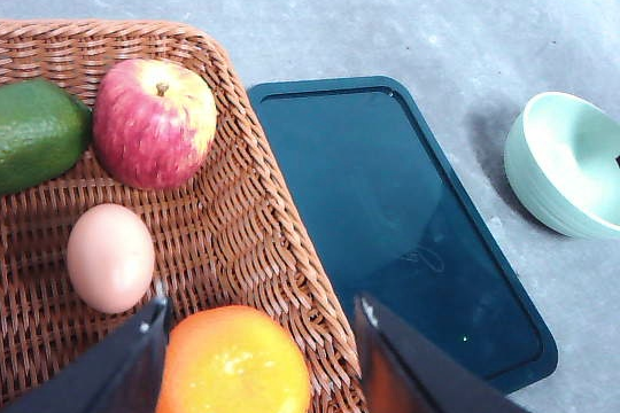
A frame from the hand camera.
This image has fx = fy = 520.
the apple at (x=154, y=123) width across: 68 mm
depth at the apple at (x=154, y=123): 279 mm
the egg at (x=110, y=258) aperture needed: 43 mm
